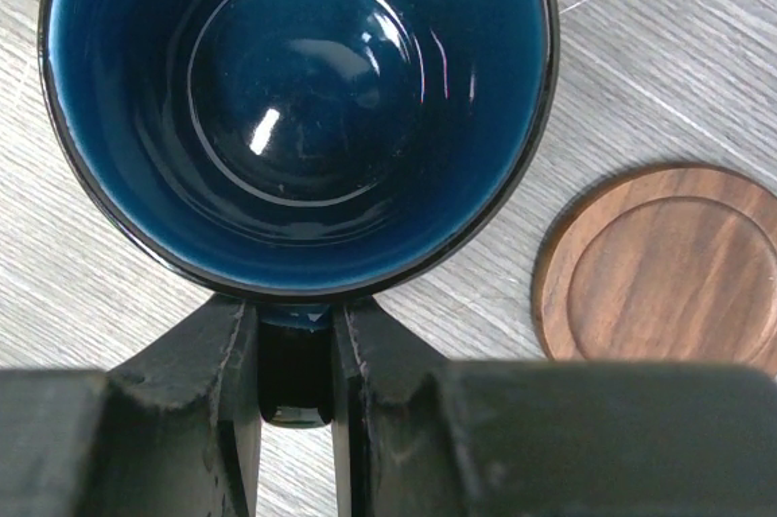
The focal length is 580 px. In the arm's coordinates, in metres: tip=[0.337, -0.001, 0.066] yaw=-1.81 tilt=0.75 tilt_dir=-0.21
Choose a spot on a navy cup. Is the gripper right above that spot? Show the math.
Navy cup: at (296, 76)
Going straight down, the gripper lands at: (296, 274)
Gap right in the picture: about 0.000 m
Gap up in the picture: about 0.049 m
Picture right, in the arm's axes = (cos(yaw), sin(yaw)) = (cos(-1.81), sin(-1.81)) = (-0.237, -0.972)
Picture up, in the arm's axes = (-sin(yaw), cos(yaw)) = (0.972, -0.237)
Move = gap right * picture right + gap up * picture up = 0.000 * (-0.237, -0.972) + 0.049 * (0.972, -0.237) = (0.048, -0.012) m
Goal = tip + move = (0.337, -0.001) + (0.048, -0.012) = (0.385, -0.013) m
Distance to move = sqrt(0.048^2 + (-0.012)^2) = 0.049 m
Lined up (within 0.02 m)? 0.049 >= 0.02, so no
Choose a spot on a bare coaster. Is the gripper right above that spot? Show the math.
Bare coaster: at (673, 267)
Going straight down, the gripper lands at: (296, 274)
Gap right in the picture: about 0.124 m
Gap up in the picture: about -0.008 m
Picture right, in the arm's axes = (cos(yaw), sin(yaw)) = (cos(-1.81), sin(-1.81)) = (-0.237, -0.972)
Picture up, in the arm's axes = (-sin(yaw), cos(yaw)) = (0.972, -0.237)
Move = gap right * picture right + gap up * picture up = 0.124 * (-0.237, -0.972) + (-0.008) * (0.972, -0.237) = (-0.037, -0.119) m
Goal = tip + move = (0.337, -0.001) + (-0.037, -0.119) = (0.300, -0.120) m
Distance to move = sqrt((-0.037)^2 + (-0.119)^2) = 0.125 m
Lined up (within 0.02 m)? 0.125 >= 0.02, so no
